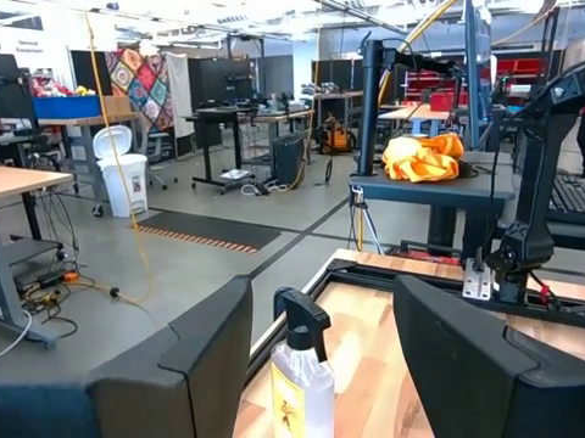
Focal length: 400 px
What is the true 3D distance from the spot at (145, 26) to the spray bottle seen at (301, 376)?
5962 millimeters
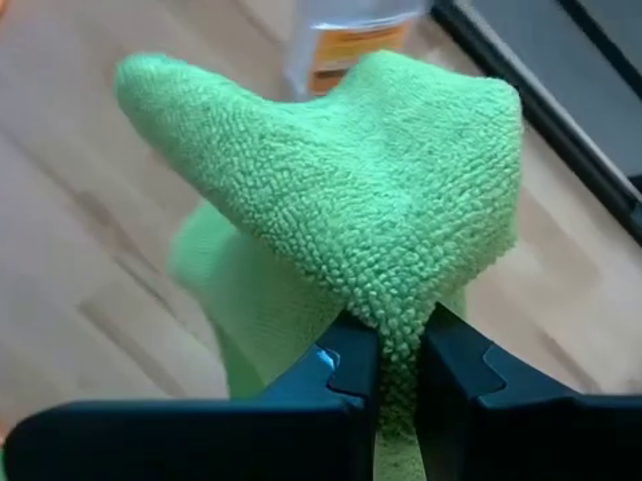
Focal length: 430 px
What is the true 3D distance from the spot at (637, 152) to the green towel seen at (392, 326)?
1782 millimeters
